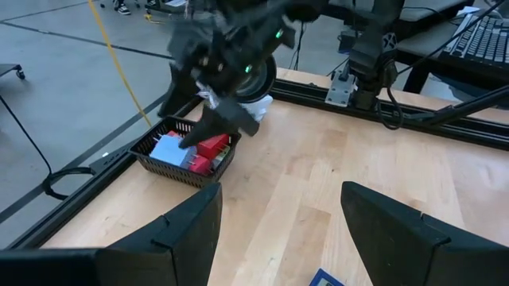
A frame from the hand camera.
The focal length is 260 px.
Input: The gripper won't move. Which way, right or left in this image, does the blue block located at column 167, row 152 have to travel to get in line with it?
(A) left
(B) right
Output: B
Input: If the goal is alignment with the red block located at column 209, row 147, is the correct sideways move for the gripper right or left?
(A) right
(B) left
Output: B
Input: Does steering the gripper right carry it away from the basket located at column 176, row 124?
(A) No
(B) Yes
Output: B
